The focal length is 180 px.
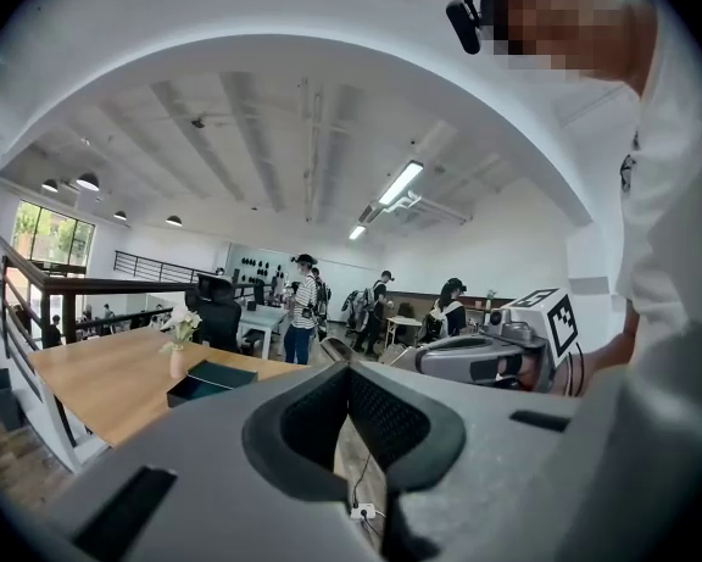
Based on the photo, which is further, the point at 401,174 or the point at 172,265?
the point at 172,265

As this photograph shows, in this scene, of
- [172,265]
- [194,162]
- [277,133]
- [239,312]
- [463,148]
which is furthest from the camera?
[172,265]

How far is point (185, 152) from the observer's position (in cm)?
277.8

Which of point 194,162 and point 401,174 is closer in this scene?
point 401,174

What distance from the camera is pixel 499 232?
2.310m

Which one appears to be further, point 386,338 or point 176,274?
point 176,274

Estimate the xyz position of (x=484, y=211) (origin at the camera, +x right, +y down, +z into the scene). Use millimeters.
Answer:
(2244, -1140, 2605)

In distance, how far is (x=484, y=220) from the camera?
260.4 centimetres

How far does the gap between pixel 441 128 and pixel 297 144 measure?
94.63 inches

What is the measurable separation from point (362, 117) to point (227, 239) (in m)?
5.443

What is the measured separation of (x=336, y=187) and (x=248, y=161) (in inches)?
84.62

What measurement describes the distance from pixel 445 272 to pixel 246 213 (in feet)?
19.918

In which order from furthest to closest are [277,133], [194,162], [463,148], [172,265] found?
[172,265] → [194,162] → [277,133] → [463,148]

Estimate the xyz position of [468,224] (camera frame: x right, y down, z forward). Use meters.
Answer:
(2.136, -0.997, 2.954)

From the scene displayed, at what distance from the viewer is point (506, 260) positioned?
2160 mm

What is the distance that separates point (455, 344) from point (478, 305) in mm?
2553

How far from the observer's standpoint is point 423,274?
420.2 centimetres

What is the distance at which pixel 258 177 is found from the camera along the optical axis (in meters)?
3.632

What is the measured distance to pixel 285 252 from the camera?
18.618ft

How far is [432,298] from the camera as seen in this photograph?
383.5 cm

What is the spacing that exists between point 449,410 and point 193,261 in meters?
7.222

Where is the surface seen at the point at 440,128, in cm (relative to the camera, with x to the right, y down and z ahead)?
(110.6, -182.4, 171.2)

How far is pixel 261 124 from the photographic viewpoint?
227.3cm
